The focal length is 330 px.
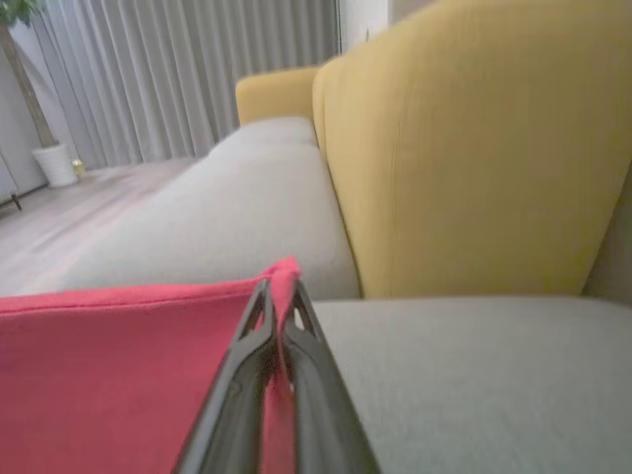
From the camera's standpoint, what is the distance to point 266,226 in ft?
2.08

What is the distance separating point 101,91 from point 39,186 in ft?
4.01

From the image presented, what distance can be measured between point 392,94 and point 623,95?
0.798 ft

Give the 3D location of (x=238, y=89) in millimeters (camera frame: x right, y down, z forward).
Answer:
(-630, -1197, 2658)

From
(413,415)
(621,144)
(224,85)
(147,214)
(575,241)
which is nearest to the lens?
(413,415)

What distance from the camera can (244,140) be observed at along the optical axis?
172.6 cm

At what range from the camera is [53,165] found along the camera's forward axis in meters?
2.81

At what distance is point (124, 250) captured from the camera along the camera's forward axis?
0.59 metres

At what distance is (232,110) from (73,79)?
172.6 centimetres

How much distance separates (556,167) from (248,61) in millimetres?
3522

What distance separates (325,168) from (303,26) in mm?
2758

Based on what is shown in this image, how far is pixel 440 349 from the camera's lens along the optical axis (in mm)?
305

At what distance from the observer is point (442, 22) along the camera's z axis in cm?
38.0

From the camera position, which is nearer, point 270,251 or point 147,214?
point 270,251

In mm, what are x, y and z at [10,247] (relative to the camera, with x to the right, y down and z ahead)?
(-1732, 52, 1617)

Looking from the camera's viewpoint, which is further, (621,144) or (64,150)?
(64,150)

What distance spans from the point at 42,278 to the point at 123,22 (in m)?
3.02

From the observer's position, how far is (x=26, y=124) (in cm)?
279.2

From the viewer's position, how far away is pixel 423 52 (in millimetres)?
386

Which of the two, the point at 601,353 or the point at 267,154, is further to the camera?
the point at 267,154

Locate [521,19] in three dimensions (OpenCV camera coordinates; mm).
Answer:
(207, -221, 362)

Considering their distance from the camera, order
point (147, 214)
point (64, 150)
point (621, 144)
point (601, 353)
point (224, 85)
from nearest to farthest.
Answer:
point (601, 353), point (621, 144), point (147, 214), point (64, 150), point (224, 85)

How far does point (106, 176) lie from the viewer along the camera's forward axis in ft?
10.26
